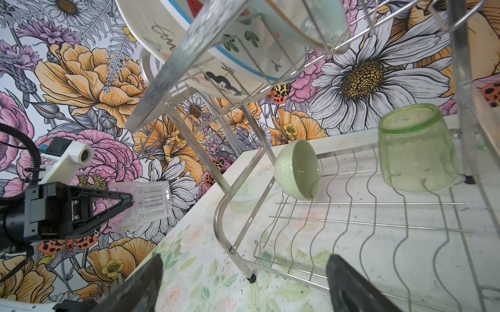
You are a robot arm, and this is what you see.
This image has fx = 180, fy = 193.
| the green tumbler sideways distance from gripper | 22.3 centimetres to the right |
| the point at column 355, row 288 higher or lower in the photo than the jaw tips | lower |
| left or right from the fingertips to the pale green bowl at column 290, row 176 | right |
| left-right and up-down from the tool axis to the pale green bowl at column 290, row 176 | 8.4 centimetres to the right and 6.8 centimetres down |
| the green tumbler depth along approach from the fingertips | 14.2 centimetres |
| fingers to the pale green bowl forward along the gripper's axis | 20.6 centimetres |
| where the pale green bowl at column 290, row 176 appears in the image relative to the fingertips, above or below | above |
